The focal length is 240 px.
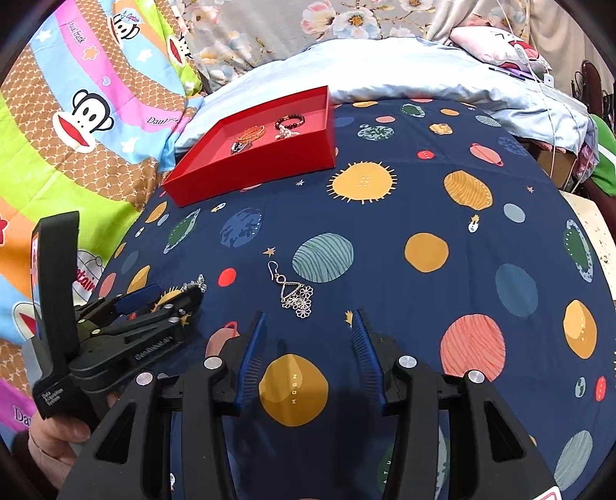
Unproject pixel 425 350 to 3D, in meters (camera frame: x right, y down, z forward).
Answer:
(0.069, 0.055, 0.123)

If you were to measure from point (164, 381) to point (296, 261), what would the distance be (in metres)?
0.139

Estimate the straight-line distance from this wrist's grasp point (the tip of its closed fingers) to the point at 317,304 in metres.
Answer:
0.036

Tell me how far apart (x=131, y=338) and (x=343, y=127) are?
0.364m

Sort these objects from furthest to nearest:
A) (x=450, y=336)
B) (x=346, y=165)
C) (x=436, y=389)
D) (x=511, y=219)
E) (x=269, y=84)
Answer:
(x=269, y=84)
(x=346, y=165)
(x=511, y=219)
(x=450, y=336)
(x=436, y=389)

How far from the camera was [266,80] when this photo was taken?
68.1cm

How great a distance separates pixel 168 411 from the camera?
6.1cm

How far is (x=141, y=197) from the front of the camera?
1.343ft

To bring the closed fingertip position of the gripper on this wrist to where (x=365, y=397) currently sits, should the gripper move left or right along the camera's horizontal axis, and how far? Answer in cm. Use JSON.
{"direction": "right", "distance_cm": 3.1}

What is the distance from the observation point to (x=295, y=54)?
0.854 meters

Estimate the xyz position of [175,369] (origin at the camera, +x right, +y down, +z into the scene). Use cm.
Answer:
(-11.2, 9.2, 16.1)

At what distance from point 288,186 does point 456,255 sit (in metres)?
0.187

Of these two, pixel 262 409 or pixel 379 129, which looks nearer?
pixel 262 409

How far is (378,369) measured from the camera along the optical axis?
0.075 m

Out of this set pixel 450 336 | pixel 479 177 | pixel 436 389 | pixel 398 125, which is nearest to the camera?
pixel 436 389

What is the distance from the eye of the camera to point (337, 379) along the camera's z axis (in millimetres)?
129

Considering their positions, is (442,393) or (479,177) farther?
(479,177)

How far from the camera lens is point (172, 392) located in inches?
2.52

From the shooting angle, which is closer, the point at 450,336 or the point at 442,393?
the point at 442,393

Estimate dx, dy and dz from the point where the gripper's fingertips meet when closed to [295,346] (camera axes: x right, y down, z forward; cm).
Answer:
(-1.0, 2.1, 2.1)

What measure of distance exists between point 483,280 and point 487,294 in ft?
0.038

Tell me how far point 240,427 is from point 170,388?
0.086m

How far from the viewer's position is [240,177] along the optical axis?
27.1 cm

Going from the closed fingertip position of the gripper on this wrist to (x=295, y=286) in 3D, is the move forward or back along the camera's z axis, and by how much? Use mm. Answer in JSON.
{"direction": "forward", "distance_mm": 49}

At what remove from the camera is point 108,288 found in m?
0.266

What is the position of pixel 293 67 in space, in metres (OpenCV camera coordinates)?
(-0.066, -0.789, 0.747)

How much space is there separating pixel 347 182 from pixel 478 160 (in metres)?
0.161
